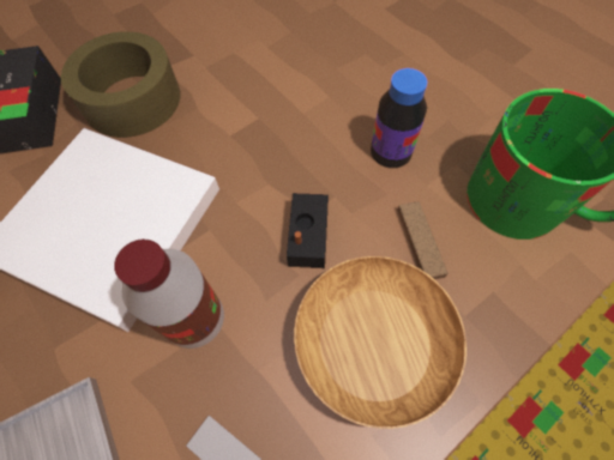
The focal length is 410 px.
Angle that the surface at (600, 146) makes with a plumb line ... 1 deg
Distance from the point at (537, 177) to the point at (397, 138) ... 12.5 centimetres
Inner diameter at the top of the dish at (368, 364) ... 12.7 centimetres
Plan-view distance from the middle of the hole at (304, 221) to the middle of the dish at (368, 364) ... 11.9 centimetres
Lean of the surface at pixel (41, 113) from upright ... 0 deg
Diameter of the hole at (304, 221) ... 1.7 centimetres
